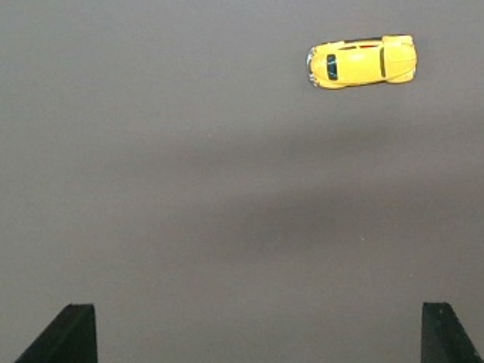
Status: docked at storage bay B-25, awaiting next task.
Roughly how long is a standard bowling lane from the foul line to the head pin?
It is about 18 metres, or 60 feet, long.
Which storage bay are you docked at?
Bay B-25.
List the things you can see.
A yellow toy car, a grey surface and two dark gripper fingers.
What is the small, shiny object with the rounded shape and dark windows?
It is a yellow toy car.
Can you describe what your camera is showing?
A yellow toy car sits on a plain grey surface, with the two dark fingers of my gripper showing at the bottom edge.
Report fingertip-to-car at (363,62) range. [cm]
About 40.2 centimetres straight-line.
